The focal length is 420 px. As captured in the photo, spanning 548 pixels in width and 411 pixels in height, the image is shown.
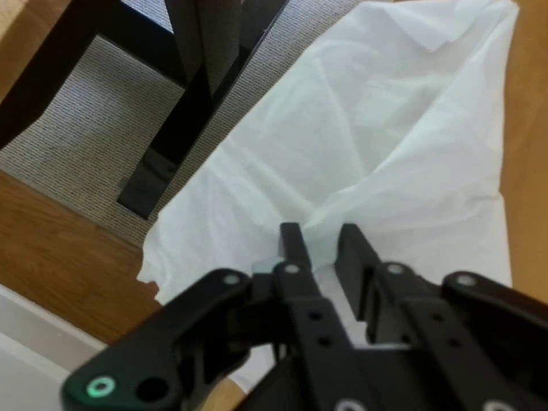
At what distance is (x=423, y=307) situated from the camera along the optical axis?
0.338 feet

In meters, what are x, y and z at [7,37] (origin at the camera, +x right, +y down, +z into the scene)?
(-0.136, -0.085, 0.204)

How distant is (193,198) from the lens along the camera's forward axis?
0.17m

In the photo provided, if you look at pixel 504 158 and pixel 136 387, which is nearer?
pixel 136 387

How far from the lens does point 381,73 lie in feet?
0.59

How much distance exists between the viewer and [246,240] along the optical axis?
169 millimetres

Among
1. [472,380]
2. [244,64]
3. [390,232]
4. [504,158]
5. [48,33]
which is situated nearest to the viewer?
[472,380]

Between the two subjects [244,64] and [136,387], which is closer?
[136,387]

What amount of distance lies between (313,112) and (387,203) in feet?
0.16

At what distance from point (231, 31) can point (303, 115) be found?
545mm

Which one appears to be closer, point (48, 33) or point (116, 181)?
point (48, 33)

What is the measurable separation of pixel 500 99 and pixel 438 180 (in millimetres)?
41

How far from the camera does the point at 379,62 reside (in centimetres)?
18.1

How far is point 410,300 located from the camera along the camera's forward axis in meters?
0.11

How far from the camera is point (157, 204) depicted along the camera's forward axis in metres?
0.88

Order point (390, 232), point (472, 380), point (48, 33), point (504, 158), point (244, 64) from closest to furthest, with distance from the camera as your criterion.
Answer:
point (472, 380)
point (390, 232)
point (504, 158)
point (48, 33)
point (244, 64)

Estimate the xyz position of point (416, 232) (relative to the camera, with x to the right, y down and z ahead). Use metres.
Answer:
(0.055, 0.011, 0.167)

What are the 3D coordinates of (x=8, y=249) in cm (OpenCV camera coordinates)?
(-58.6, 9.8, 88.6)

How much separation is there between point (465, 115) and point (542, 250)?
0.251ft

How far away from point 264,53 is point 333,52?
78.2cm

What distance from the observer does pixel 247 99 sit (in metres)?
0.91

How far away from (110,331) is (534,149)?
90.8 centimetres

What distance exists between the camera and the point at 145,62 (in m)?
0.86
